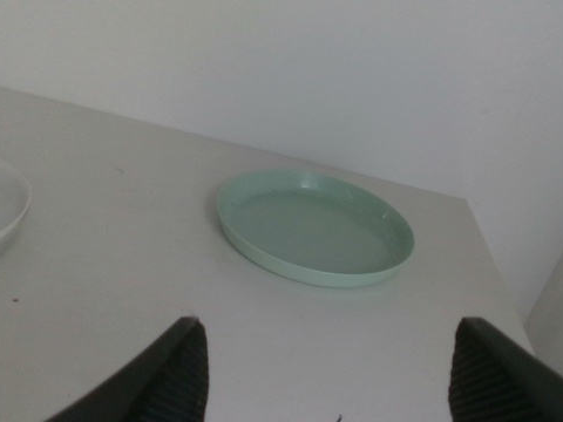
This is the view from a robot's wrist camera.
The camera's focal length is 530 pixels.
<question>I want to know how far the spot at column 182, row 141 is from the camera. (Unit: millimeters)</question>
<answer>Looks like 635 millimeters.</answer>
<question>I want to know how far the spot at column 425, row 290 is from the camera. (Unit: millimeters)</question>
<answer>Looks like 451 millimeters.</answer>
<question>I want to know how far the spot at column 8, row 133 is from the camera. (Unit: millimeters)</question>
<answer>Looks like 556 millimeters.</answer>
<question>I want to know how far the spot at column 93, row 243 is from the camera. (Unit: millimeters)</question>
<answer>Looks like 417 millimeters.</answer>
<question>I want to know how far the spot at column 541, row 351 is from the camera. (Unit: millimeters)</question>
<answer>Looks like 697 millimeters.</answer>
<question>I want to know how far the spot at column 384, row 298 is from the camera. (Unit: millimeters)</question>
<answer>Looks like 428 millimeters.</answer>
